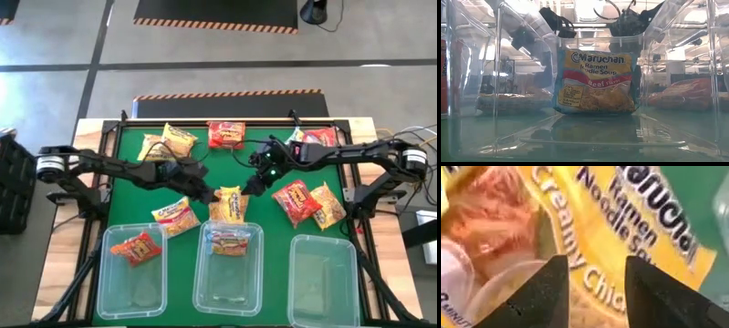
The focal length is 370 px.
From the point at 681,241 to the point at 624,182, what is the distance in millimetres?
47

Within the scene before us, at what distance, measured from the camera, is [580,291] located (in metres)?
0.135

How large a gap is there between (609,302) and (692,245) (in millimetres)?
64

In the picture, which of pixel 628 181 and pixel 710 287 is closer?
pixel 628 181

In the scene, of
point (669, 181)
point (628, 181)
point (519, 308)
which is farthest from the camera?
point (669, 181)

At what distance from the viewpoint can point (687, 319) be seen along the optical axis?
7.0 cm

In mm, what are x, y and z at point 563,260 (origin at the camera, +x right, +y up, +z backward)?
(-6, -4, -102)

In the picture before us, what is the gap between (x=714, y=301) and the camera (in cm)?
36.6

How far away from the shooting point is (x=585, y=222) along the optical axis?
0.135 meters

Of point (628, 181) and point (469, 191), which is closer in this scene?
point (469, 191)

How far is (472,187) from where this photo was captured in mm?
108

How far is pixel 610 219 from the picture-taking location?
0.144m

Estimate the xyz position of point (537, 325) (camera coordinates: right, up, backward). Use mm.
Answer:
(-9, -14, -67)

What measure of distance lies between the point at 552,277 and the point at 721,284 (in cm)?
32.7

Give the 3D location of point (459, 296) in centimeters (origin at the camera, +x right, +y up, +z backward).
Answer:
(-3.5, -1.4, -10.3)

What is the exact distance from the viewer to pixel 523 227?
0.116 metres

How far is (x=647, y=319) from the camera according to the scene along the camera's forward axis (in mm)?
87

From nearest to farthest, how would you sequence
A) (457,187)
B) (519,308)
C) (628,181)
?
1. (519,308)
2. (457,187)
3. (628,181)

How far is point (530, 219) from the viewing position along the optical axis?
118 millimetres

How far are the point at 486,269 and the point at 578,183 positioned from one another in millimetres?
47

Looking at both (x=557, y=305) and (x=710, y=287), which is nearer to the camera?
(x=557, y=305)

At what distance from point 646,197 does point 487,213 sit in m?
0.074

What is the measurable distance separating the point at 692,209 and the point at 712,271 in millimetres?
67
